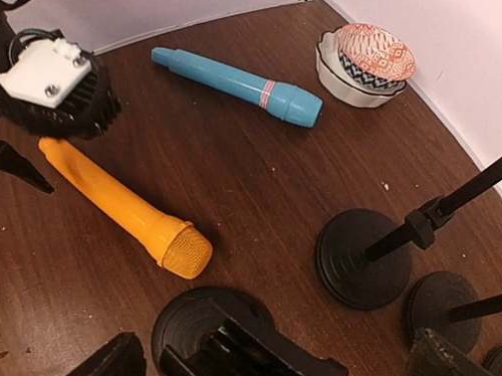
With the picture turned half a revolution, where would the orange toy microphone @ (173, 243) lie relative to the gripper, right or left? right
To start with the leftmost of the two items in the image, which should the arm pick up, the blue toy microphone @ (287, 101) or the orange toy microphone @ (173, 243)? the orange toy microphone
